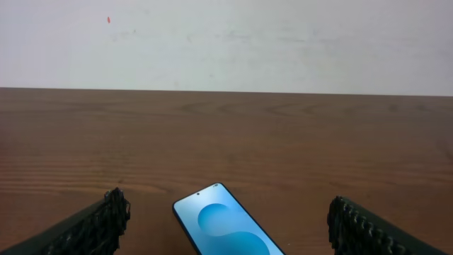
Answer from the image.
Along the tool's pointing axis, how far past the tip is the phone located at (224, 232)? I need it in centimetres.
11.1 cm

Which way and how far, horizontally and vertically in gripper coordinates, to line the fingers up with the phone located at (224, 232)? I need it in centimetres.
left by 0.4 cm; down by 14.9 cm

